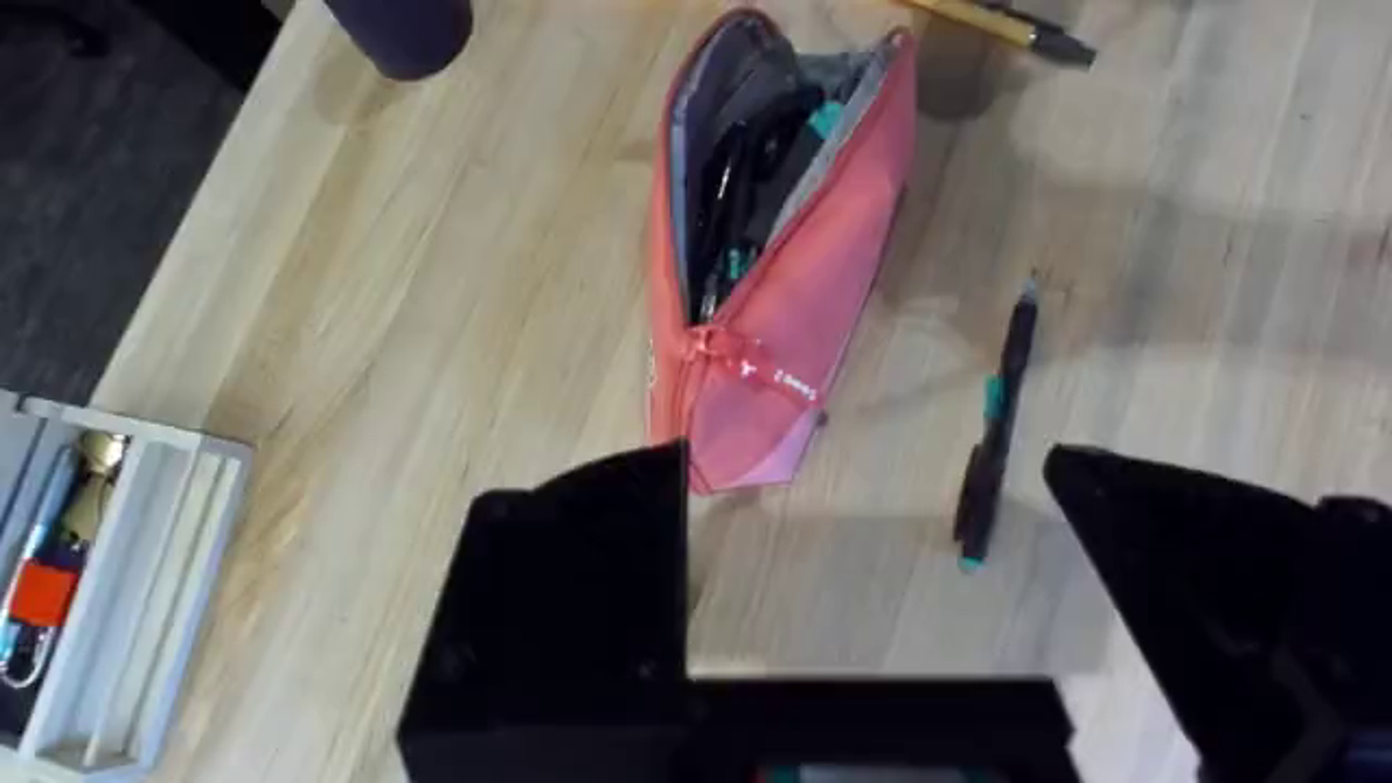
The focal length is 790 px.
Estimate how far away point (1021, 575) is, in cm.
36.6
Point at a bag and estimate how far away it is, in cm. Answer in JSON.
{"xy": [775, 259], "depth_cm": 34.2}
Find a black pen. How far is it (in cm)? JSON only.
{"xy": [995, 431], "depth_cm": 37.9}
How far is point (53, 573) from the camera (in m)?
0.425
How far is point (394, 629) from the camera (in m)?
0.421
